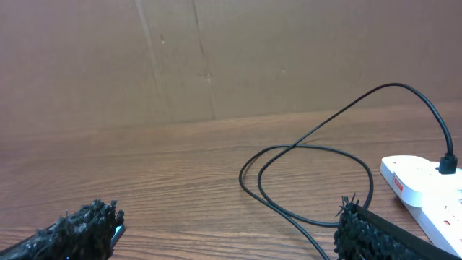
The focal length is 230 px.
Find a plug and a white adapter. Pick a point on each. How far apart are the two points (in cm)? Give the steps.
Plug: pixel (448, 162), depth ≈ 25.7 cm
White adapter: pixel (427, 190), depth ≈ 25.5 cm
Offset across the image ≈ 3.9 cm
Depth offset = 25.7 − 25.5 = 0.2 cm
Straight-line distance = √(offset across the image² + depth offset²) = √(3.9² + 0.2²) = 3.9 cm
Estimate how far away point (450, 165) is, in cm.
25.6
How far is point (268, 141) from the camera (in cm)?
50.7
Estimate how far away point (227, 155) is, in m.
0.479
